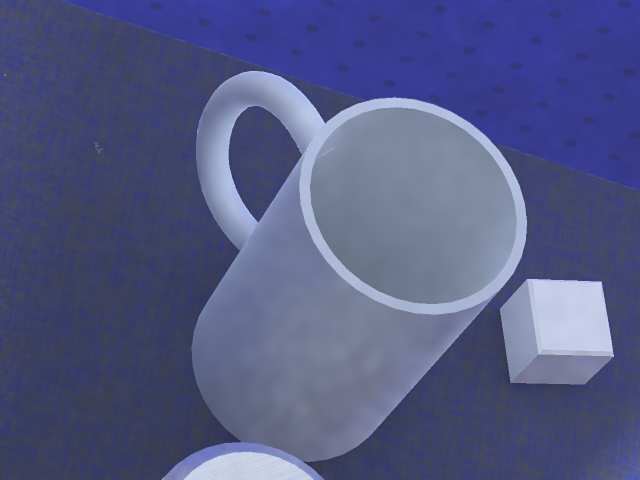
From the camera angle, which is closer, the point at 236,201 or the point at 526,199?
the point at 236,201

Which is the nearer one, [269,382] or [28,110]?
[269,382]

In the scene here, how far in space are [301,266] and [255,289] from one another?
1.34 inches

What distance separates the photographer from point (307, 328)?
667mm

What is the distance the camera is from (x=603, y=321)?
76.2cm

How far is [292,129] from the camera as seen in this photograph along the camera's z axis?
67.7 cm

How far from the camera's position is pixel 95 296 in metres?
0.74

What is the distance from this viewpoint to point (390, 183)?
70.7 centimetres

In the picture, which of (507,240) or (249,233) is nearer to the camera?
(507,240)

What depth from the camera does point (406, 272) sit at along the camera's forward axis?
734mm

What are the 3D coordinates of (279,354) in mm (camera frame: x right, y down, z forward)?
(-11, 32, 686)

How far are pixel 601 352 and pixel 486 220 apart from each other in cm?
9.3

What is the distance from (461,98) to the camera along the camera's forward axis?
4.630 feet

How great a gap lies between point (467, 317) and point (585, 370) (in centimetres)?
12.0

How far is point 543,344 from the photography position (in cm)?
75.2

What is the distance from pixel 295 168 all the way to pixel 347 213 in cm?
6.7

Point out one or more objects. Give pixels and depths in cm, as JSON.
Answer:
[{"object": "block", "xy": [556, 332], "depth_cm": 75.5}]

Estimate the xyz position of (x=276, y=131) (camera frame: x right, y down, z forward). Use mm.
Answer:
(-14, -35, 786)
